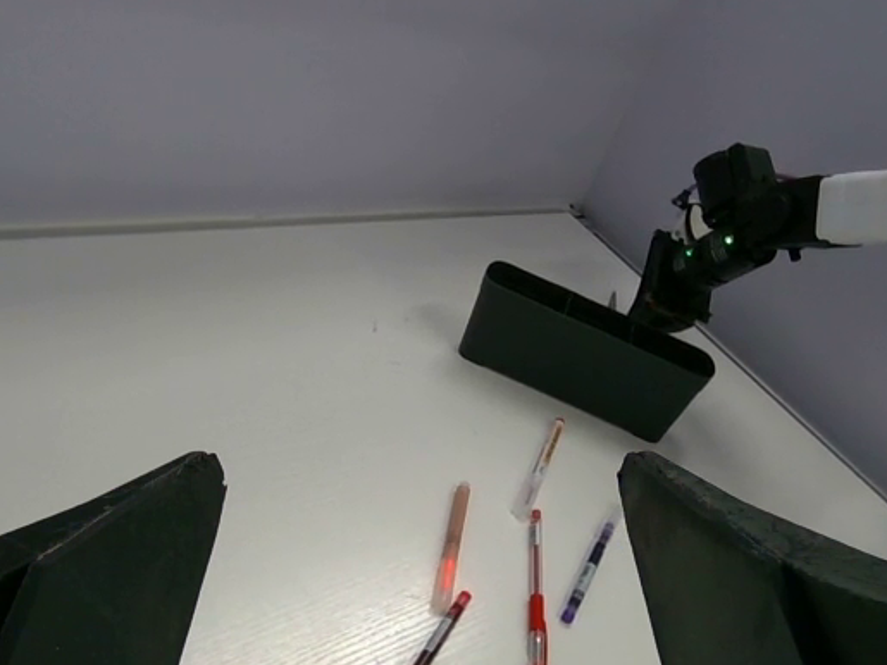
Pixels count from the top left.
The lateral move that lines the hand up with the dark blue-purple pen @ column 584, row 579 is 11.6 cm to the right.
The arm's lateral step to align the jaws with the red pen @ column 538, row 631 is 7.2 cm to the right.
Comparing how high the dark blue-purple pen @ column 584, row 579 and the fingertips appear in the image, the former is lower.
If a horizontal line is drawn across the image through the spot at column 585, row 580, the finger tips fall above it.
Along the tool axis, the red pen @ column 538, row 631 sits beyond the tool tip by 8.8 cm.
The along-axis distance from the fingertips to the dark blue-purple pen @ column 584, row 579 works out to 13.6 cm.
